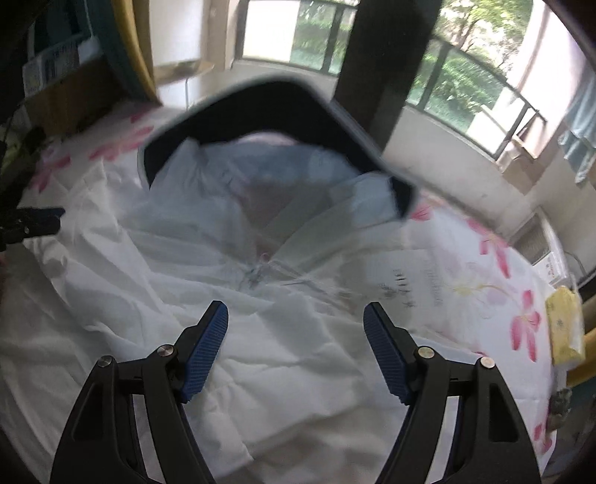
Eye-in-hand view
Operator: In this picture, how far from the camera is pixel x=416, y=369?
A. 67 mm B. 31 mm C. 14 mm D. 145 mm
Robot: A. 67 mm
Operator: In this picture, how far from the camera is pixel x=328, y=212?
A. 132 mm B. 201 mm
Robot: B. 201 mm
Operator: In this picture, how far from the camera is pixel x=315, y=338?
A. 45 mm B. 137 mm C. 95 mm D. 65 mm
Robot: B. 137 mm
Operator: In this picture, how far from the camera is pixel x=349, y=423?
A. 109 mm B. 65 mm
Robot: A. 109 mm
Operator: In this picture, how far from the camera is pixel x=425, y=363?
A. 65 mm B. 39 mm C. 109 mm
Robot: A. 65 mm
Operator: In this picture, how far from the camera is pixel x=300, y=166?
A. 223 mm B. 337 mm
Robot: A. 223 mm
